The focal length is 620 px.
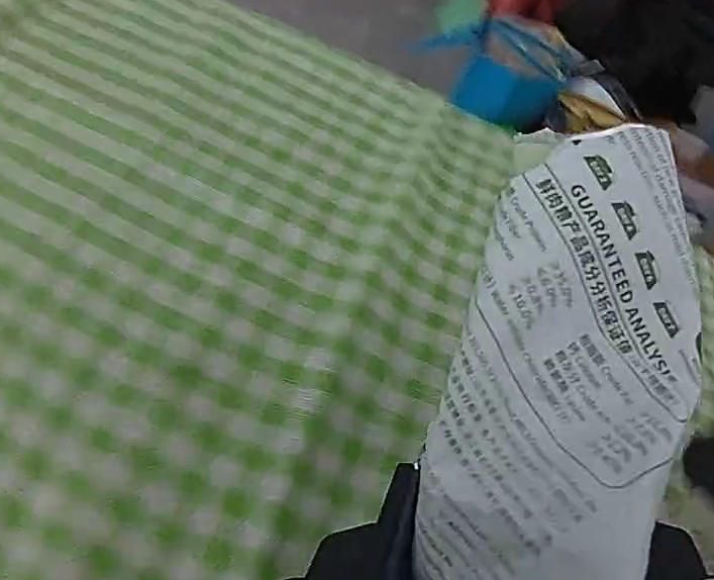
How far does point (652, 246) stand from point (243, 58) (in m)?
0.21

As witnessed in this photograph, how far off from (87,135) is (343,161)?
9.5 cm

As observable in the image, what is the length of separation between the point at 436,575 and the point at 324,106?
19.8 cm

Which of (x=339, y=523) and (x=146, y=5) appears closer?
(x=339, y=523)

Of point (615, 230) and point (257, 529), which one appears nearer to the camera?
point (615, 230)

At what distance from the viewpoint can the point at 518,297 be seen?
3.41 inches

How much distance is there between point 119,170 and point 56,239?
3.5 cm

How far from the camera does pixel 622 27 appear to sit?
133.9 centimetres

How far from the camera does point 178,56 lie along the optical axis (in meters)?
0.24

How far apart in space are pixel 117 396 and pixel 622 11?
1.55m

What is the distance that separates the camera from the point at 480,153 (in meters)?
0.27

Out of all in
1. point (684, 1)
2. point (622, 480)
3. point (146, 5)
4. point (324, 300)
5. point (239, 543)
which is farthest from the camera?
point (684, 1)

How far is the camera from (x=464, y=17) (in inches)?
71.45

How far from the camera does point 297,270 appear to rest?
19.3 cm

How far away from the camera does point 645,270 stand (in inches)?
3.24

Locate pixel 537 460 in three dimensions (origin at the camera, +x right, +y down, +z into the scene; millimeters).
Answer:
(24, 23, 79)

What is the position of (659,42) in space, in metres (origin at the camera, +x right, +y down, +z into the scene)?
(0.670, -0.589, 1.241)

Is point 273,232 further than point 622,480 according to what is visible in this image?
Yes

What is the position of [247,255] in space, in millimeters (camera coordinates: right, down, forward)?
(-34, -11, 190)

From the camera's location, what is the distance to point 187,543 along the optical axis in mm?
134

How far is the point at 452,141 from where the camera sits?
0.26 m

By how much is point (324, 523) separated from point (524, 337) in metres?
0.09

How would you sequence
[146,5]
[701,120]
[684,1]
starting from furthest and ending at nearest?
[701,120], [684,1], [146,5]
